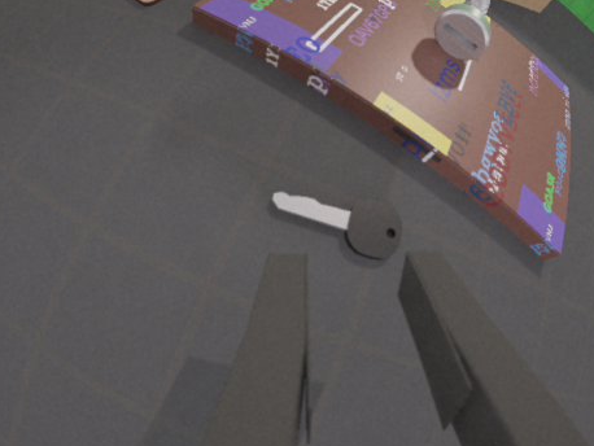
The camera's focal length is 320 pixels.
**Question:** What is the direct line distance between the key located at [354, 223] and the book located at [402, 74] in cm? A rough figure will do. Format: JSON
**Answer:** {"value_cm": 8}

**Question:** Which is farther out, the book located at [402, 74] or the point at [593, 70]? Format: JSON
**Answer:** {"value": "point at [593, 70]"}

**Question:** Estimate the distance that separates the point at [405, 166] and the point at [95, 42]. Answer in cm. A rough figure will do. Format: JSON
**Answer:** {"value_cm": 17}

